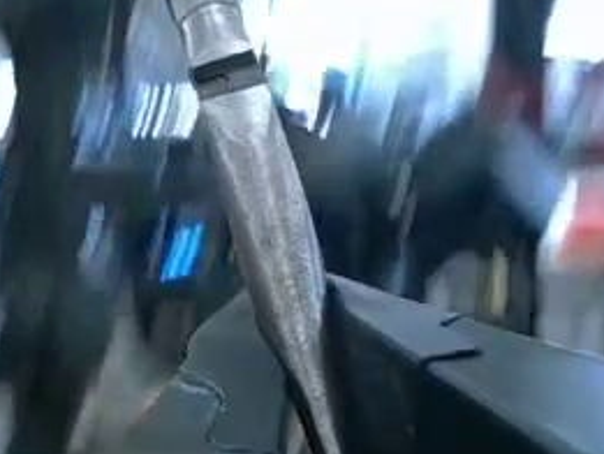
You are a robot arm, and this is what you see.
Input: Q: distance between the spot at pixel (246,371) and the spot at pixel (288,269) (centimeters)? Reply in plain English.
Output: The spot at pixel (288,269) lies at a distance from the spot at pixel (246,371) of about 2.0 cm.
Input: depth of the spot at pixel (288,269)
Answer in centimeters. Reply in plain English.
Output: The distance from the camera to the spot at pixel (288,269) is 9.2 cm.
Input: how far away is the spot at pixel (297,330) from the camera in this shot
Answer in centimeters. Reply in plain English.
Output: Seen from the camera, the spot at pixel (297,330) lies at a depth of 8.7 cm.
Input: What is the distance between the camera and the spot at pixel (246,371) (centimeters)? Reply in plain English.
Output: Along the camera's viewing axis, the spot at pixel (246,371) is 7.5 cm out.
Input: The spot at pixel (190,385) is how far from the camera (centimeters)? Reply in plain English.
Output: The estimated depth of the spot at pixel (190,385) from the camera is 7.2 cm.
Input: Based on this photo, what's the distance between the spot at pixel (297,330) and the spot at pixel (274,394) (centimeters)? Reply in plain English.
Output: Straight-line distance, the spot at pixel (297,330) to the spot at pixel (274,394): 1.7 cm.
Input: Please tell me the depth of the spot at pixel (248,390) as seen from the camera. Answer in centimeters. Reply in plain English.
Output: The estimated depth of the spot at pixel (248,390) from the camera is 7.1 cm.
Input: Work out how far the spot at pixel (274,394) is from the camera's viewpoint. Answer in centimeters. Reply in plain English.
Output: Along the camera's viewing axis, the spot at pixel (274,394) is 7.0 cm out.
